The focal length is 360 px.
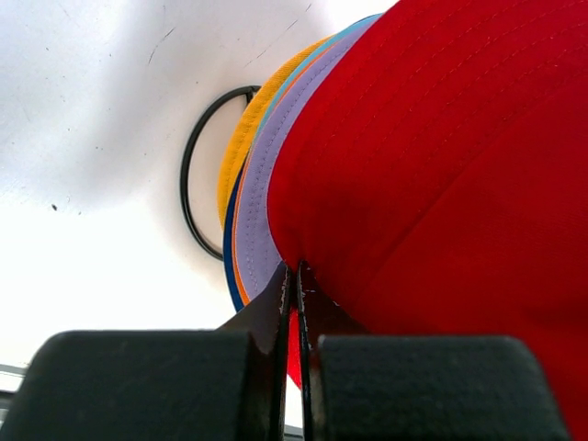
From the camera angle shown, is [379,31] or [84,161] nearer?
[379,31]

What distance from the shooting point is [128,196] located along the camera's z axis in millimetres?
215

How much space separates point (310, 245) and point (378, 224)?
0.03 m

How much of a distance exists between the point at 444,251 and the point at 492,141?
4.4 cm

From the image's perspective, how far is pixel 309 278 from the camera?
4.76 inches

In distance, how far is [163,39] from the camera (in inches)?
8.28

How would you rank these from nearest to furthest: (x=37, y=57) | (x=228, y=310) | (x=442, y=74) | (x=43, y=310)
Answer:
(x=442, y=74) → (x=37, y=57) → (x=43, y=310) → (x=228, y=310)

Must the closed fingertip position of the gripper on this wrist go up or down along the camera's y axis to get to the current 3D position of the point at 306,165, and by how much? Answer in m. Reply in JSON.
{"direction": "up", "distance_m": 0.040}

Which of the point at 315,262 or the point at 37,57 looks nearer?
the point at 315,262

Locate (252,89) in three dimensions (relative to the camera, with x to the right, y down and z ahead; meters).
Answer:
(-0.034, -0.101, 0.270)

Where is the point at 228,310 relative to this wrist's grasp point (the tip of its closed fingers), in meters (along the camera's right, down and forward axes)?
(-0.057, 0.057, 0.156)

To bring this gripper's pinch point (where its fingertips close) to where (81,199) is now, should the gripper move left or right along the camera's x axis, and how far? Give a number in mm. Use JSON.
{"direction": "left", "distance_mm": 116}

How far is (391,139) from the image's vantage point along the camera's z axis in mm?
134

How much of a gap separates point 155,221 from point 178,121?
6.6 cm

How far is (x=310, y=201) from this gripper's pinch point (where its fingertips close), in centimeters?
2.8

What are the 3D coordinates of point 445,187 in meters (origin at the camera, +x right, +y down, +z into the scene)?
(0.055, -0.013, 0.133)

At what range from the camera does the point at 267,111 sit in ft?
0.56

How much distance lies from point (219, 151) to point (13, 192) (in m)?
0.13

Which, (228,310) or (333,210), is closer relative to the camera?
(333,210)

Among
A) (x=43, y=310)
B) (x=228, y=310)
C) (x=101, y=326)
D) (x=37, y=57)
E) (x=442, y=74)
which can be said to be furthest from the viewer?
(x=228, y=310)

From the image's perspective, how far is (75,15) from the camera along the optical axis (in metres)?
0.17

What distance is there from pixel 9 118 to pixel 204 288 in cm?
16.4

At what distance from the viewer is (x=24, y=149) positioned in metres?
0.17

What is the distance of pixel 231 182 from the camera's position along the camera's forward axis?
170 mm

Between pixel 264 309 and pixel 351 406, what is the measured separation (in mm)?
64

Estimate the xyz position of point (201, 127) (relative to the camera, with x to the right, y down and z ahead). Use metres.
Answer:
(-0.065, -0.065, 0.244)

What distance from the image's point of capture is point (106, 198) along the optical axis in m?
0.20
